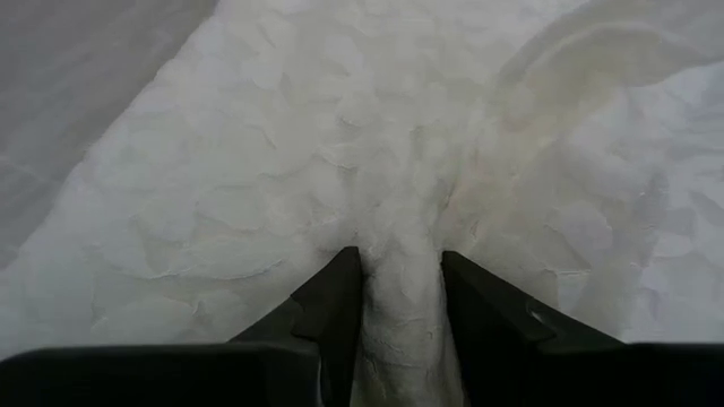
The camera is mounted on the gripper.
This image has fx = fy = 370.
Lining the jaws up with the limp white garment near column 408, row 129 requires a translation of 0.1 in right and 1.5 in up.
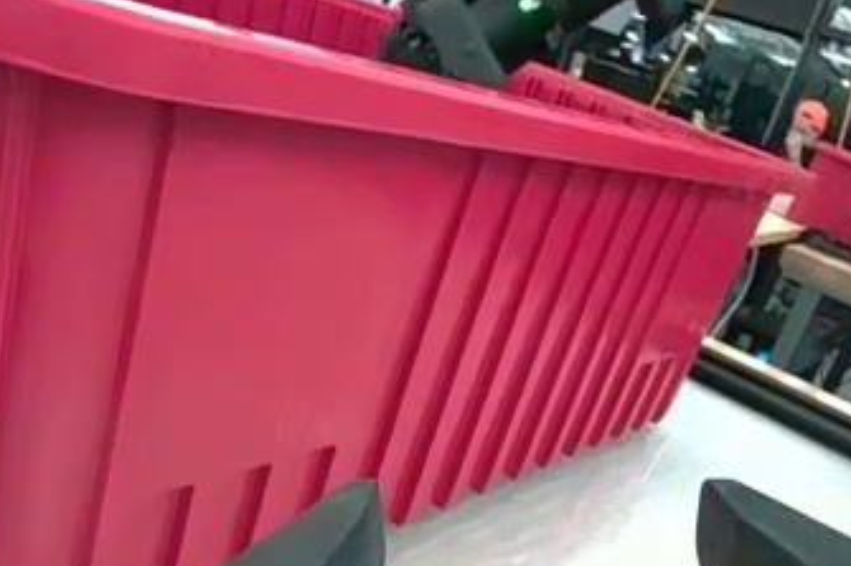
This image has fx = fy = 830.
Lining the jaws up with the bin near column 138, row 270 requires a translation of 3.6 in left and 0.4 in up.
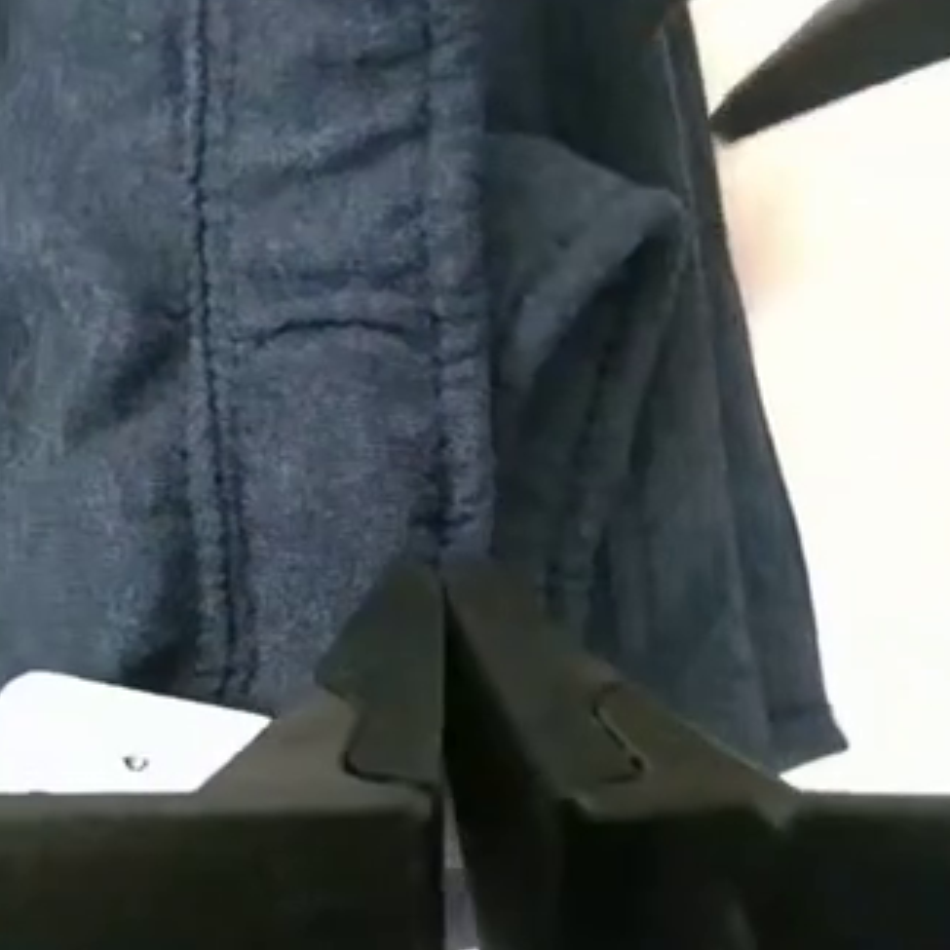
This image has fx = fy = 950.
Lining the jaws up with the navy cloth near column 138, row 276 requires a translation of 1.3 in left and 1.4 in up.
